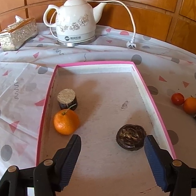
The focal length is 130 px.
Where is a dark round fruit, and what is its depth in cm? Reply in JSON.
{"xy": [130, 138], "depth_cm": 18.0}
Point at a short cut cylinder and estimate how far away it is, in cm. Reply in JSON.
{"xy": [67, 99], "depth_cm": 21.3}
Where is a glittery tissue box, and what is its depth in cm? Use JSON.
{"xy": [18, 33], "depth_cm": 37.6}
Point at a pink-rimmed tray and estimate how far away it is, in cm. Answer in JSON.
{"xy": [92, 63], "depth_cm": 29.4}
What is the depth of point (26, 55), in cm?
36.5
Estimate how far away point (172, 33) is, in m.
0.429
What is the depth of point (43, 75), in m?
0.295
